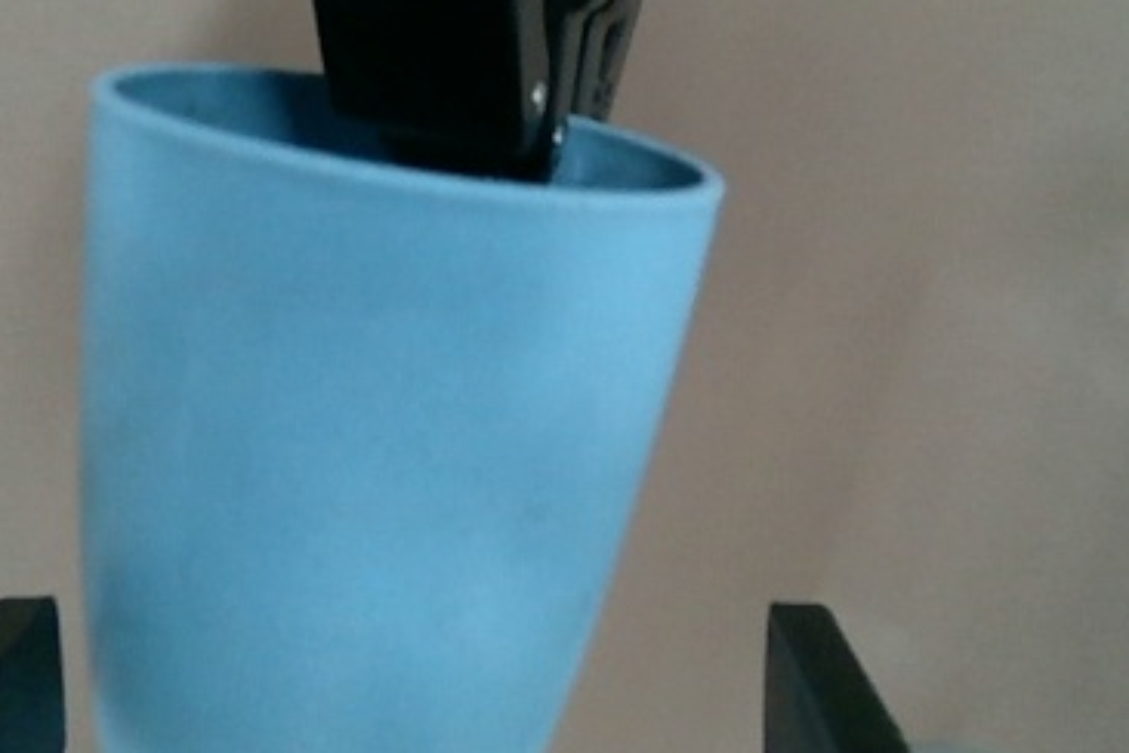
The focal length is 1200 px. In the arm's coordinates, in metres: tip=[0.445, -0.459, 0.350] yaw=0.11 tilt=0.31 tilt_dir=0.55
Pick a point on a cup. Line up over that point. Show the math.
Cup: at (377, 381)
Spot straight below the gripper: (410, 671)
Error right in the picture ≈ -0.006 m
Error up in the picture ≈ 0.042 m
Picture right, in the arm's axes = (cos(yaw), sin(yaw)) = (cos(0.11), sin(0.11)) = (0.994, 0.110)
Picture up, in the arm's axes = (-sin(yaw), cos(yaw)) = (-0.110, 0.994)
Move = error right × picture right + error up × picture up = -0.006 × (0.994, 0.110) + 0.042 × (-0.110, 0.994) = (-0.011, 0.041) m
New position = tip + move = (0.445, -0.459) + (-0.011, 0.041) = (0.434, -0.418) m
Length of the move = √((-0.011)² + 0.041²) = 0.042 m
Lined up to begin with (within 0.02 m)? 0.042 ≥ 0.02, so no
